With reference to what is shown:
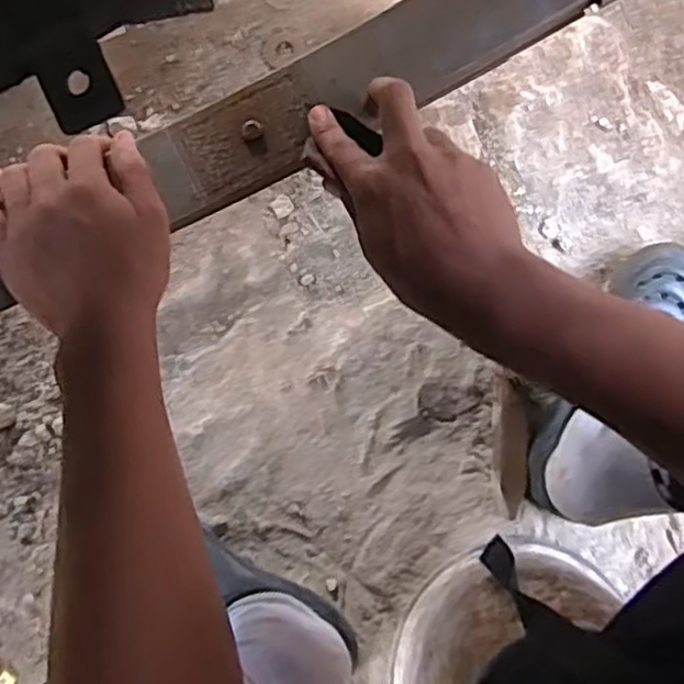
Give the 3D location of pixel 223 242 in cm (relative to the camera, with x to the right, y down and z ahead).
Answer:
(-11.5, -10.2, 71.6)

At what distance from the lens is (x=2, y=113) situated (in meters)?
0.704

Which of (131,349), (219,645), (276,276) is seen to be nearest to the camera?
(219,645)

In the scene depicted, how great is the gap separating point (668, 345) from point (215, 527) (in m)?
0.483

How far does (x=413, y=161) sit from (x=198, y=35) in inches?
17.07

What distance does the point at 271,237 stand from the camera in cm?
72.7

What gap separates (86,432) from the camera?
41.2cm

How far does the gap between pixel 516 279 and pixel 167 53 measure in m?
0.506

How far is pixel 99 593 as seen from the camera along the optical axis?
37.6 cm

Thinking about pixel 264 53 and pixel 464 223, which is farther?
pixel 264 53

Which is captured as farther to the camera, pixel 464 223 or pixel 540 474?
pixel 540 474

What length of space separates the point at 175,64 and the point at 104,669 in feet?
1.851

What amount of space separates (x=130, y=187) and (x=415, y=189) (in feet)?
0.606

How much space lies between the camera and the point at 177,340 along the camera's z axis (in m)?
0.735

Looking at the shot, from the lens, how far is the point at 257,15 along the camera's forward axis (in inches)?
28.74

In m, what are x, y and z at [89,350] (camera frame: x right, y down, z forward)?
(-0.141, 0.000, 0.427)

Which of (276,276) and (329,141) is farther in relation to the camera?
(276,276)

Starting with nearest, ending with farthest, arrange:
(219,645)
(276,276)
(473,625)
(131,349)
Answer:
(219,645), (131,349), (473,625), (276,276)

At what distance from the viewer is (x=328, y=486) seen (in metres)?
0.748

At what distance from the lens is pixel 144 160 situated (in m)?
0.473

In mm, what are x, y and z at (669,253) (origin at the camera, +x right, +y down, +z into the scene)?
(301, -89, 695)

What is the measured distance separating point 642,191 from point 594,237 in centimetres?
6.7

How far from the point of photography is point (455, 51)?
0.479 metres
